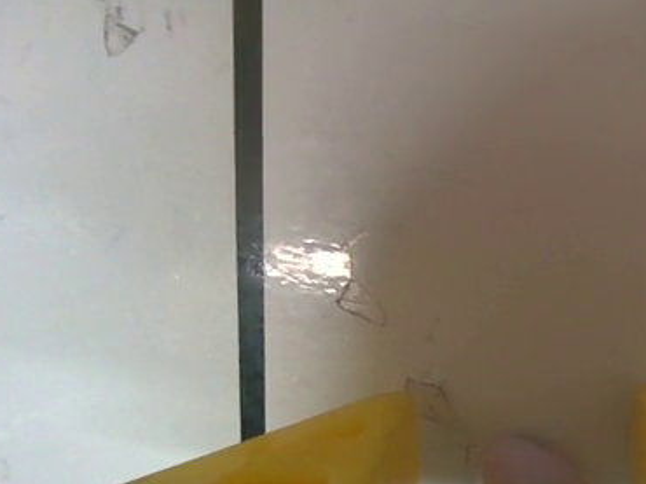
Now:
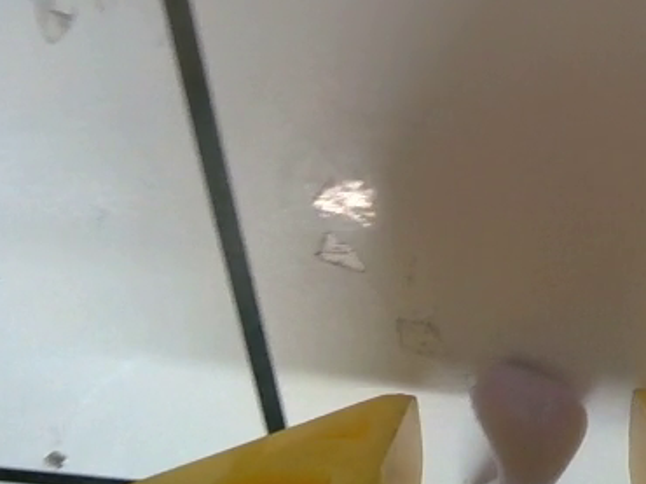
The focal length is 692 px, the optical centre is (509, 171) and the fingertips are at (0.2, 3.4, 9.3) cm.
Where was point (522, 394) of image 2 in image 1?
[527, 466]
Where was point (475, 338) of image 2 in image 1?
[485, 408]
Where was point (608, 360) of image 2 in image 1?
[619, 446]
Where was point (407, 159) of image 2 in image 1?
[446, 214]
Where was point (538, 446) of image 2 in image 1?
out of view
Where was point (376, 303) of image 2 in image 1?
[389, 359]
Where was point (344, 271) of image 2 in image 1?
[362, 322]
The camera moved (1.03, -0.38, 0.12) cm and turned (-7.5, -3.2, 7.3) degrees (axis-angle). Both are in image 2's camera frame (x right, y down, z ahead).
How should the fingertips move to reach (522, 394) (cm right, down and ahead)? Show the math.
Same point in image 1: (527, 466)
Lens distortion: small
With the camera's turn undone = (527, 466) rotated by (7.5, 3.2, -7.3) degrees = (594, 358)
Parallax in x = 594 − 522 = 72 px
Pixels from centre = 594 − 509 = 85 px
Depth = (focal length × move right − pixels from centre × move ahead) / parallax = (692 × 1.03 − 85 × 0.12) / 72 = (712.76 − 10.2) / 72 = 702.56 / 72 = 9.8 cm
Right of the camera = (x − centre x) × depth / focal length = (522 − 509) × 9.8 / 692 = 0.2 cm
Down from the camera = (y − centre y) × depth / focal length = (394 − 171) × 9.8 / 692 = 3.2 cm
Offset = (right, down, depth) − fingertips = (0.2, 3.2, 9.8) − (0.2, 3.4, 9.3) = (0.0, -0.2, 0.5) cm
Between the fingers? maybe
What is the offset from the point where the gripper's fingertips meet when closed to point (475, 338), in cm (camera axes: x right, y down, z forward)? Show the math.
Same point in image 1: (485, 408)
Lens distortion: small
With the camera's turn undone = (485, 408) rotated by (7.5, 3.2, -7.3) degrees = (547, 310)
Parallax in x = 547 − 475 = 72 px
Pixels from centre = 547 − 509 = 38 px
Depth = (focal length × move right − pixels from centre × move ahead) / parallax = (692 × 1.03 − 38 × 0.12) / 72 = (712.76 − 4.56) / 72 = 708.2 / 72 = 9.8 cm
Right of the camera = (x − centre x) × depth / focal length = (475 − 509) × 9.8 / 692 = -0.5 cm
Down from the camera = (y − centre y) × depth / focal length = (338 − 171) × 9.8 / 692 = 2.4 cm
Offset = (right, down, depth) − fingertips = (-0.5, 2.4, 9.8) − (0.2, 3.4, 9.3) = (-0.7, -1.0, 0.5) cm
Between the fingers? maybe
